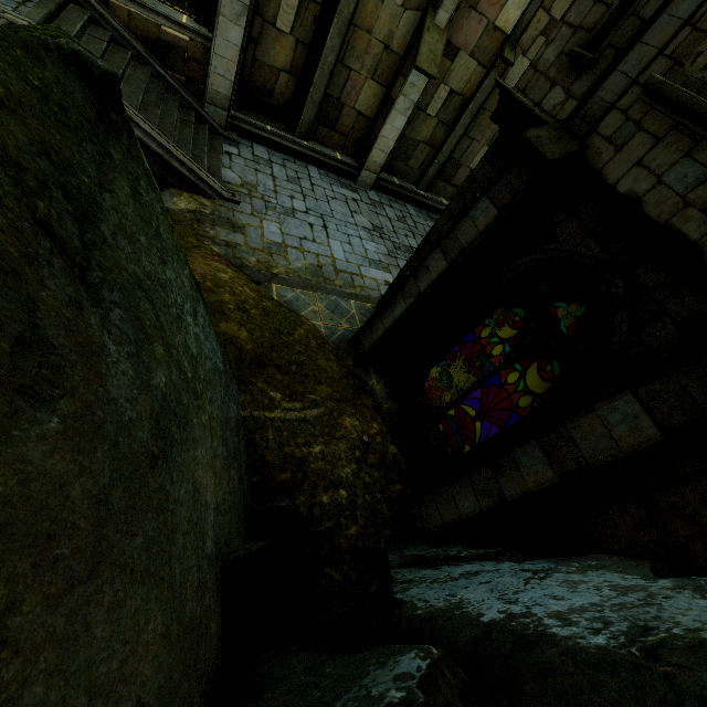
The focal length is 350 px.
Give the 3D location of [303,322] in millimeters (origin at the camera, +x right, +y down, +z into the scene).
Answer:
(-1123, -703, 7895)

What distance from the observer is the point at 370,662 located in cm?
187

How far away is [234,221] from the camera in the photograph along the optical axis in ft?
31.4

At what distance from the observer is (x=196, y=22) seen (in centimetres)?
1070

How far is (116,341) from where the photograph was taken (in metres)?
1.48

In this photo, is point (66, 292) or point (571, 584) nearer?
point (66, 292)

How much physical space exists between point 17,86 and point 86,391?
1116 mm

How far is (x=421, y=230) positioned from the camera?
15.2 meters

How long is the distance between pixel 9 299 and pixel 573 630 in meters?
2.71

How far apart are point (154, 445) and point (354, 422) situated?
4961 millimetres

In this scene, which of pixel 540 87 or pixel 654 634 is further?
pixel 540 87

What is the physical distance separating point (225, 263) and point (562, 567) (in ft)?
25.9

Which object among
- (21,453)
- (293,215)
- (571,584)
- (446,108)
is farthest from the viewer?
(446,108)

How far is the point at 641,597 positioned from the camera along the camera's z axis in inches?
81.9

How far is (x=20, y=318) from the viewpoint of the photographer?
101 cm

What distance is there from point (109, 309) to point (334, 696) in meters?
1.96

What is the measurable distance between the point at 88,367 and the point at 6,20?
9.57m

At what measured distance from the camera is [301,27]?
11.3 m

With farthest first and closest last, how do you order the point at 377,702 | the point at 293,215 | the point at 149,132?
1. the point at 293,215
2. the point at 149,132
3. the point at 377,702

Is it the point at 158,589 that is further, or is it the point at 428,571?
the point at 428,571

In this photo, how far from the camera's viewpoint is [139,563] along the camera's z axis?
4.44 feet

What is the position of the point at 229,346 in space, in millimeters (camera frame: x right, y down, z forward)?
(-2027, -117, 5766)

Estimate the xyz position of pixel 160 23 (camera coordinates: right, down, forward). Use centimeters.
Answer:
(-541, -925, 991)
